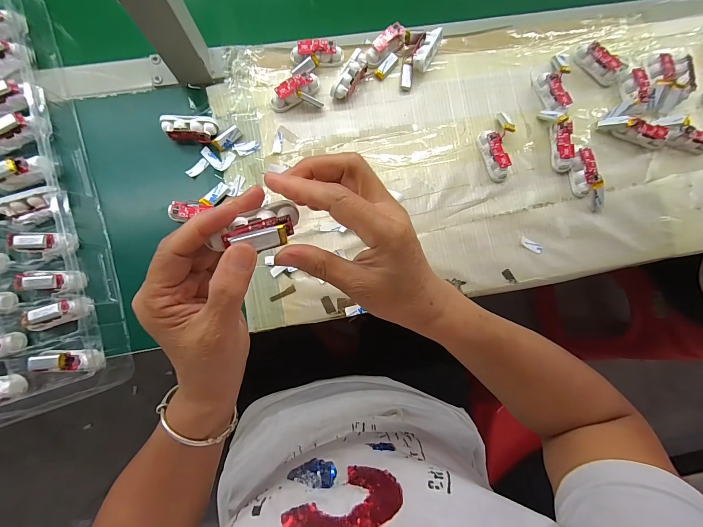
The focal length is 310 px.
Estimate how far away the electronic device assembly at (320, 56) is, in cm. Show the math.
Edge pixels: (290, 59), (342, 49)
True size ≈ 6.3 cm
Apparent size = √((342 − 290)² + (59 − 49)²) = 53 px
Depth = focal length × true size ÷ apparent size = 310 × 6.3 ÷ 53 = 36.8 cm
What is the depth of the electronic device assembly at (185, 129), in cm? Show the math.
Edge pixels: (161, 128), (219, 130)
True size ≈ 6.6 cm
Apparent size = √((219 − 161)² + (130 − 128)²) = 58 px
Depth = focal length × true size ÷ apparent size = 310 × 6.6 ÷ 58 = 35.3 cm
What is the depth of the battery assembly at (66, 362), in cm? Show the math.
Edge pixels: (26, 363), (105, 360)
True size ≈ 7.8 cm
Apparent size = √((105 − 26)² + (363 − 360)²) = 79 px
Depth = focal length × true size ÷ apparent size = 310 × 7.8 ÷ 79 = 30.6 cm
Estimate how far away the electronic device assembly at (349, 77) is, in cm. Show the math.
Edge pixels: (365, 53), (333, 99)
True size ≈ 6.7 cm
Apparent size = √((365 − 333)² + (99 − 53)²) = 56 px
Depth = focal length × true size ÷ apparent size = 310 × 6.7 ÷ 56 = 37.1 cm
